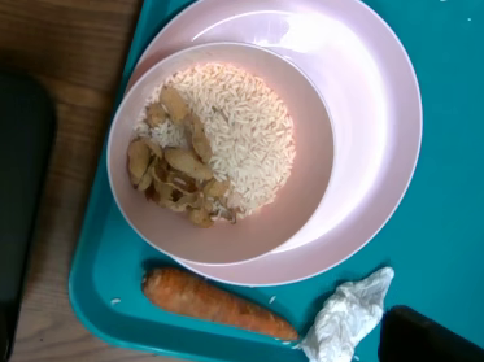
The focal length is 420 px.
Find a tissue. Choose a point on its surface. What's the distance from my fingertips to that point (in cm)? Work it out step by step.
Where the fingertips would meet: at (190, 322), depth ≈ 9.5 cm
Tissue: at (350, 314), depth ≈ 29.6 cm
Forward = object depth − fingertip depth = 29.6 − 9.5 = 20.1 cm
Right of the fingertips ≈ 11.1 cm
Down from the fingertips ≈ 6.6 cm
Distance = √(forward² + right² + down²) = √(20.1² + 11.1² + 6.6²) = 23.9 cm
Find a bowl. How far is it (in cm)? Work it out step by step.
Location: (226, 243)
Edge pixels: (107, 153), (332, 153)
Apparent span = 332 − 107 = 225 px
True span ≈ 12.1 cm
Distance = focal length × true span / apparent span = 420 × 12.1 / 225 = 22.6 cm
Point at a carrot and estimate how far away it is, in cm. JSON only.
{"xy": [174, 288], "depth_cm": 26.3}
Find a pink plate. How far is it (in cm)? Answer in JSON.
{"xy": [292, 16], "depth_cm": 24.6}
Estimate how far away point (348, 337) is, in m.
0.29
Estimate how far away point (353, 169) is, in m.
0.28
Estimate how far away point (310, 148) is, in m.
0.24
